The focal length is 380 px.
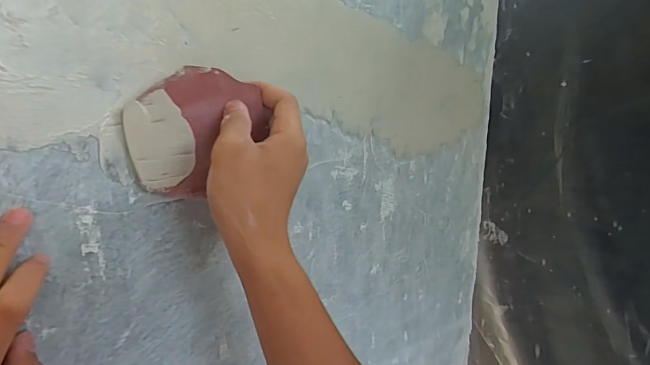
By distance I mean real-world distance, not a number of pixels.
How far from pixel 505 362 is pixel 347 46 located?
768mm

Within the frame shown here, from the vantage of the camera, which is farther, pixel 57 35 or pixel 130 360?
pixel 130 360

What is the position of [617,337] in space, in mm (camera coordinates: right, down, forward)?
(504, 268, 652)

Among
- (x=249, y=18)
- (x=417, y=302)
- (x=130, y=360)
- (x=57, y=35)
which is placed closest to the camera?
(x=57, y=35)

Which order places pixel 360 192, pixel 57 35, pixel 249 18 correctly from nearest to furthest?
pixel 57 35, pixel 249 18, pixel 360 192

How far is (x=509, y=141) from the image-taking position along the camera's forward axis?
2.288ft

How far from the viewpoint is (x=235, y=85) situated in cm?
28.8

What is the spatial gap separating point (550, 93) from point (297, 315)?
1.969ft

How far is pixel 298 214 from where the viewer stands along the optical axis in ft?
1.301

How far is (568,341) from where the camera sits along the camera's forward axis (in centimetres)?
71.8

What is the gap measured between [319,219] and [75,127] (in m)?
0.242

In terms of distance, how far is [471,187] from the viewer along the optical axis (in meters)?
0.639

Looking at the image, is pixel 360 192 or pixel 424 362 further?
pixel 424 362

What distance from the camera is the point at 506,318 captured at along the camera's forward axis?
31.31 inches

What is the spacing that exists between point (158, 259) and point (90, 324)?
0.199 feet

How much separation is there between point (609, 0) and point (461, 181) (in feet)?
1.066

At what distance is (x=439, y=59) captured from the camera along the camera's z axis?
0.543 meters

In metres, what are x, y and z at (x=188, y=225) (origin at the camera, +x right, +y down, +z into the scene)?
(-0.113, 0.036, 0.314)

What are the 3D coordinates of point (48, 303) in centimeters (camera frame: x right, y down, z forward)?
(-18.3, 8.0, 25.0)

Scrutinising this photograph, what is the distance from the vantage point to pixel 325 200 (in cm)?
42.0

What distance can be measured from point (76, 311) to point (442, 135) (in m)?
0.490

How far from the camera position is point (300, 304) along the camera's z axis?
245mm

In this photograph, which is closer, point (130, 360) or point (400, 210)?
point (130, 360)
